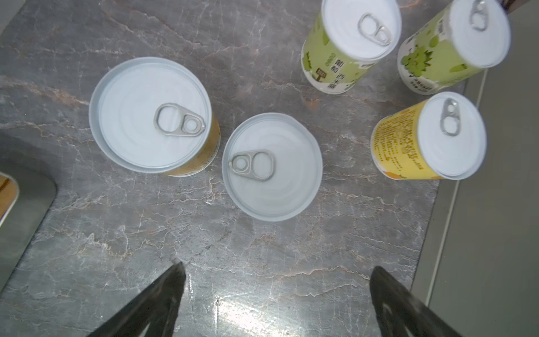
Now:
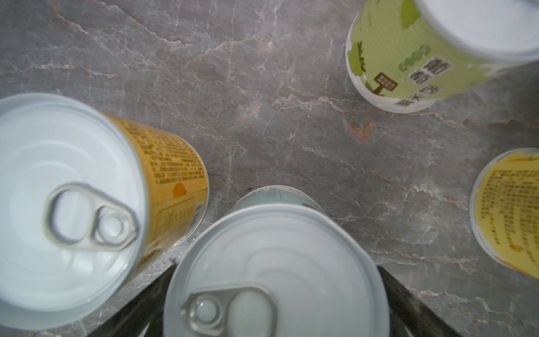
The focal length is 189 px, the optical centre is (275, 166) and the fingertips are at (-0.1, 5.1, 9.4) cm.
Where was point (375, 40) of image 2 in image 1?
[314, 51]
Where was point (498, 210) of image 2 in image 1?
[380, 142]
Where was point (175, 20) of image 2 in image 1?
[196, 30]
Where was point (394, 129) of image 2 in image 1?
[329, 103]
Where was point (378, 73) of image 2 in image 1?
[317, 68]
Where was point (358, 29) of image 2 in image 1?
[306, 46]
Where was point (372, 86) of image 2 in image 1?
[315, 76]
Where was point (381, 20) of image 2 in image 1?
[316, 41]
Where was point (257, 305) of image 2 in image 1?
[266, 160]
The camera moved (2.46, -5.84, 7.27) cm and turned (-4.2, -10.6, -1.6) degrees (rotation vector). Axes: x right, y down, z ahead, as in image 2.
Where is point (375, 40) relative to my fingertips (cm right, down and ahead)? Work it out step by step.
Match in image 1: (314, 51)
Lens distortion: small
Without the rotation = (314, 51) rotated by (4.2, 10.6, 1.6) degrees = (359, 25)
Disparity in x = 359 - 375 = -16 px
Pixels from centre = 359 - 275 = 84 px
Depth = (focal length * move right - pixels from centre * move ahead) / disparity = (189 * 2.46 - 84 * 7.27) / (-16) = (464.94 - 610.68) / (-16) = -145.74 / (-16) = 9.1 cm
Right of the camera ≈ 4.8 cm
Down from the camera ≈ -5.7 cm
From the fingertips = (right, down, depth) - fingertips = (4.8, -5.7, 9.1) - (-0.1, 5.1, 9.4) = (4.9, -10.8, -0.3) cm
Between the fingers? no
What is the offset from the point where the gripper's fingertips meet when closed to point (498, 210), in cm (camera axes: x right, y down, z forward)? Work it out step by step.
Match in image 1: (380, 142)
Lens distortion: small, but non-square pixels can throw off triangulation
Estimated depth ≈ 10.7 cm
Right of the camera = (x - centre x) * depth / focal length = (498 - 275) * 10.7 / 189 = 12.6 cm
Down from the camera = (y - centre y) * depth / focal length = (210 - 166) * 10.7 / 189 = 2.5 cm
From the fingertips = (right, down, depth) - fingertips = (12.6, 2.5, 10.7) - (-0.1, 5.1, 9.4) = (12.7, -2.6, 1.3) cm
Between the fingers? no
